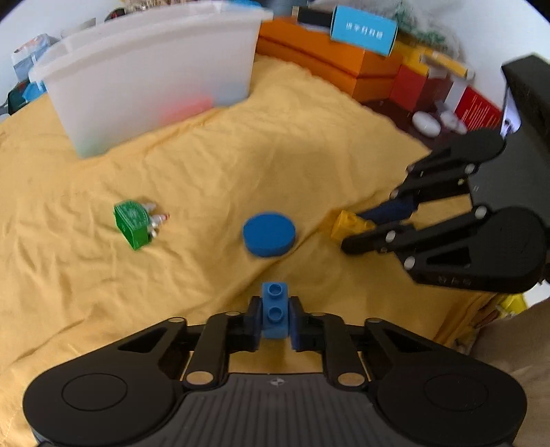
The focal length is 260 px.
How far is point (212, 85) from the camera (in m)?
0.261
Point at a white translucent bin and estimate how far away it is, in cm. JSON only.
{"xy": [151, 76], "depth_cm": 20.3}
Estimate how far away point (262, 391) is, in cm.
5.4
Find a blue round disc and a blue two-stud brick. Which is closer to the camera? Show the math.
Blue round disc: at (269, 234), depth ≈ 18.8 cm
Blue two-stud brick: at (274, 309), depth ≈ 14.2 cm
Comparison: 14.2 < 18.8
Answer: blue two-stud brick
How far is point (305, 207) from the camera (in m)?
0.217
